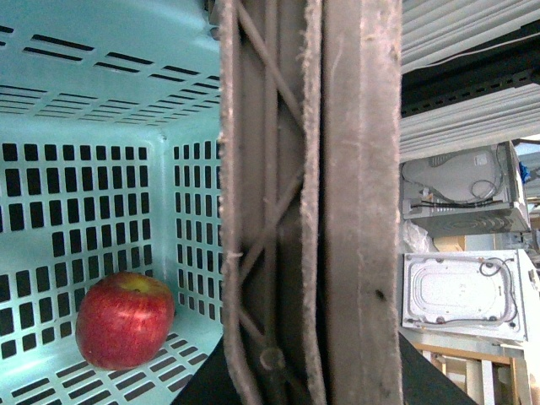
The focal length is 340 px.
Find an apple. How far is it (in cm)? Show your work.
Pixel: (125, 319)
Endpoints: (80, 306), (166, 337)
Apparent size = sqrt((166 - 80)^2 + (337 - 306)^2) = 91 px
True size ≈ 7.2 cm
Distance from the camera = focal length * true size / apparent size = 340 * 7.2 / 91 = 26.9 cm
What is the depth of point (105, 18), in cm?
12.2
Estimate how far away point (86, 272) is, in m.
0.303
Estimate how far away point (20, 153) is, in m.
0.254
